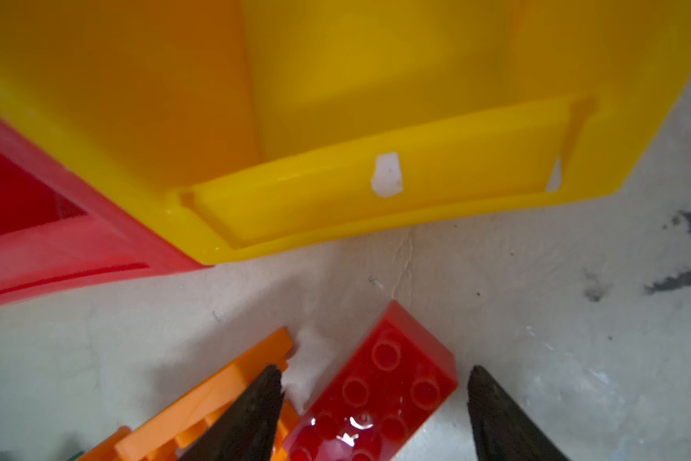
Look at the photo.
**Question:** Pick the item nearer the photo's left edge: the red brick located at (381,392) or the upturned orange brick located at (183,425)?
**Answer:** the upturned orange brick

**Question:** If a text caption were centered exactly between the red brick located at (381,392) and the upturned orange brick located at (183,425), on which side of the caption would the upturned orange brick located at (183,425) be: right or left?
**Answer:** left

